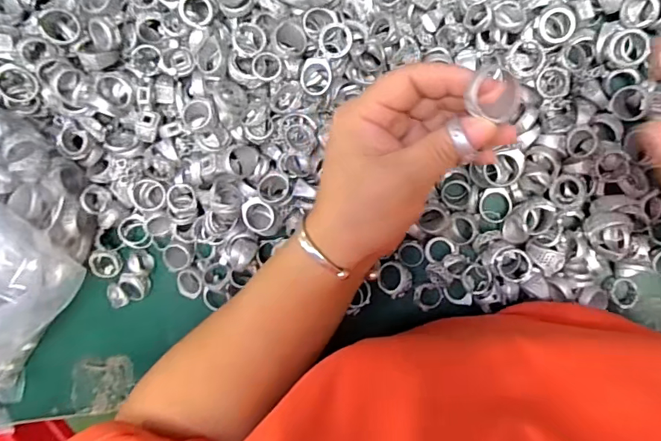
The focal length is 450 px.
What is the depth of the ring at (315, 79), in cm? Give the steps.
Edge pixels: (315, 57), (315, 96)
Physical span ≈ 2.8 cm
Apparent span = 96 − 57 = 39 px
Distance = focal length × physical span / apparent span = 450 × 2.8 / 39 = 32.3 cm
